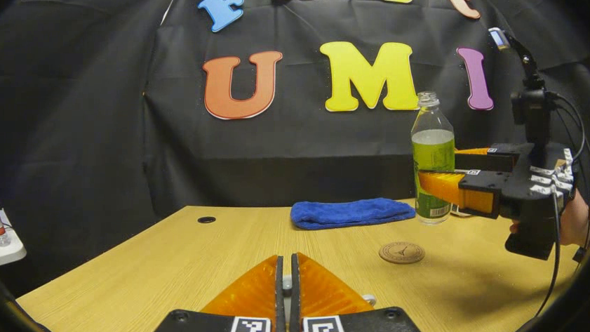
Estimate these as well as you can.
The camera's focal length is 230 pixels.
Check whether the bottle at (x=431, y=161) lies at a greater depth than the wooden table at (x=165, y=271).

no

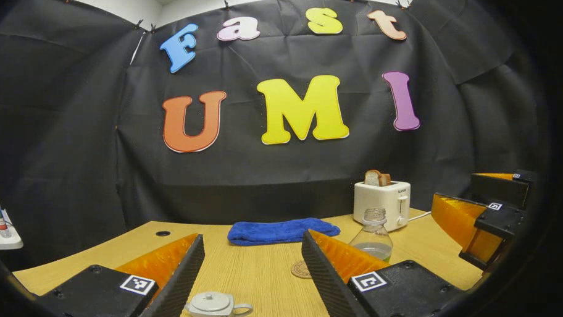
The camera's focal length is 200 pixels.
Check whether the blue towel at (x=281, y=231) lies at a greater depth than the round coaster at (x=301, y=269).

yes

